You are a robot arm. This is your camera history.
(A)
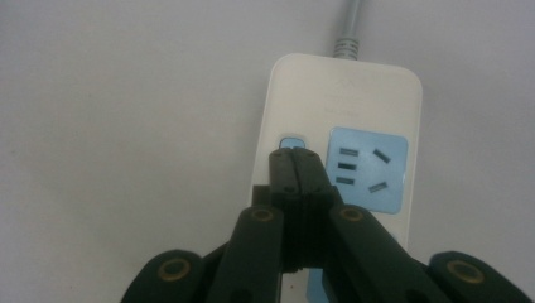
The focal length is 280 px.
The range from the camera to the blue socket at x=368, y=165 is 120mm.
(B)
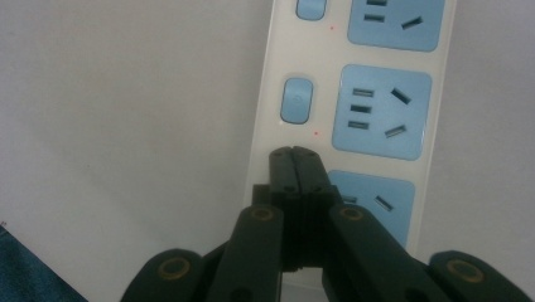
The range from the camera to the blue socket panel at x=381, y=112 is 106mm.
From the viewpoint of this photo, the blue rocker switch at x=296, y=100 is 109mm away.
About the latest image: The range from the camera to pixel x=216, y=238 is 142mm.
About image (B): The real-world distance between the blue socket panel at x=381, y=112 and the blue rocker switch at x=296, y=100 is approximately 33mm.
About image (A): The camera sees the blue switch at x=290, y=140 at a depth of 124mm.
